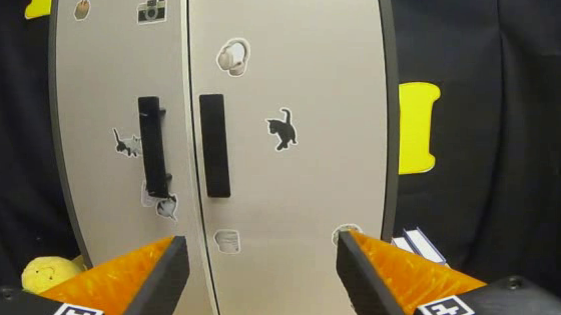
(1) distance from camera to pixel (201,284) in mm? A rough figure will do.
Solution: Approx. 465 mm.
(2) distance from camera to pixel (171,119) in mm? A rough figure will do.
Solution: Approx. 394 mm.
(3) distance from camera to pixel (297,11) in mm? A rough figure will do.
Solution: Approx. 361 mm.
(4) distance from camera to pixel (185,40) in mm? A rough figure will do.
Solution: Approx. 373 mm.
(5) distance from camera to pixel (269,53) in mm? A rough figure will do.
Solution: Approx. 375 mm.
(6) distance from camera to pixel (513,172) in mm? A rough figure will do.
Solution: Approx. 892 mm.
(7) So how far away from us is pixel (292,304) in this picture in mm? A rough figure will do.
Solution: Approx. 480 mm.
